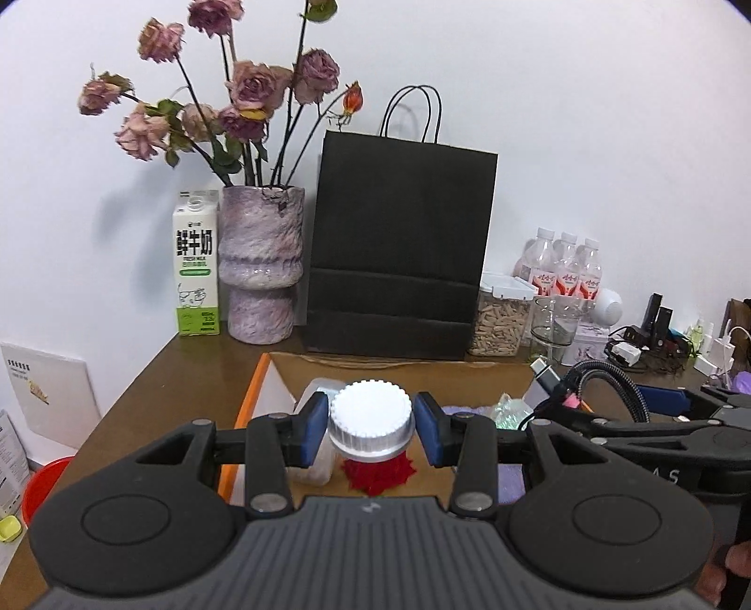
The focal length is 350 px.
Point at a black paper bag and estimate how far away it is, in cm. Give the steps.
Position in the image: (399, 248)
Opposite edges: (311, 239), (483, 260)
Size in the image = √((483 - 311)² + (260 - 239)²) = 173 px
Actual size ≈ 25.1 cm
Depth = focal length · actual size / size in the image = 350 · 25.1 / 173 = 50.8 cm
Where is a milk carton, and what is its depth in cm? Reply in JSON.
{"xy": [197, 263], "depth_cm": 49.2}
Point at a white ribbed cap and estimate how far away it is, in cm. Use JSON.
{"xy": [371, 417], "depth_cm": 13.5}
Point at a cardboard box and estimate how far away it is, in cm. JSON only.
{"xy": [263, 389], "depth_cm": 31.2}
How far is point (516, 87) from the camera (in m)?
0.506
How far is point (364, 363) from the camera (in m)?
0.375
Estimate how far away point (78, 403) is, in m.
0.663
